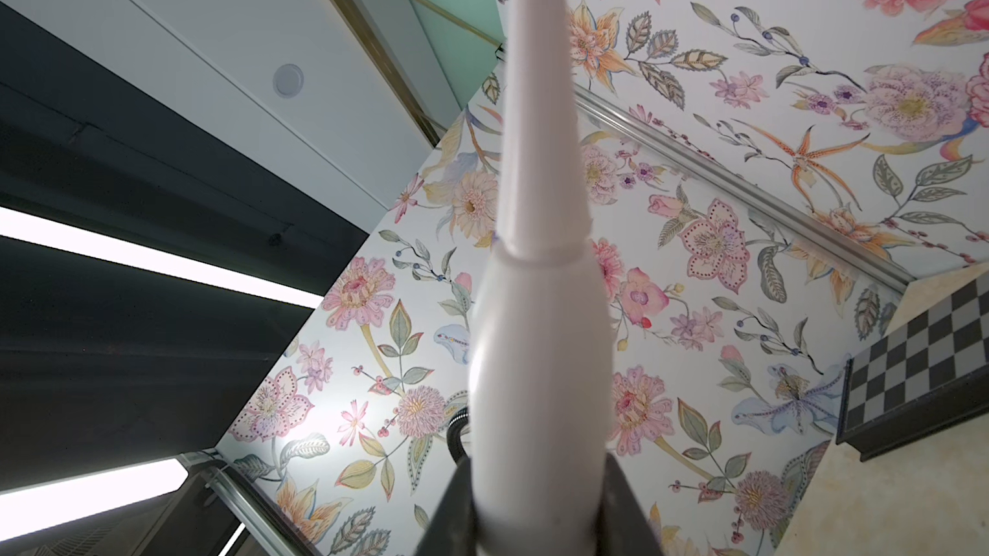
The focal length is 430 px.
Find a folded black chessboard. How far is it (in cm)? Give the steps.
Position in the image: (977, 342)
Endpoints: (941, 299), (986, 412)
Apparent span = √((986 − 941)² + (412 − 299)²) = 122 px
Real span ≈ 14.5 cm
Depth = focal length × real span / apparent span = 430 × 14.5 / 122 = 51.1 cm
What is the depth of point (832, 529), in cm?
59.8
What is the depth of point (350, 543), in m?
0.823
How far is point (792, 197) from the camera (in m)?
0.825
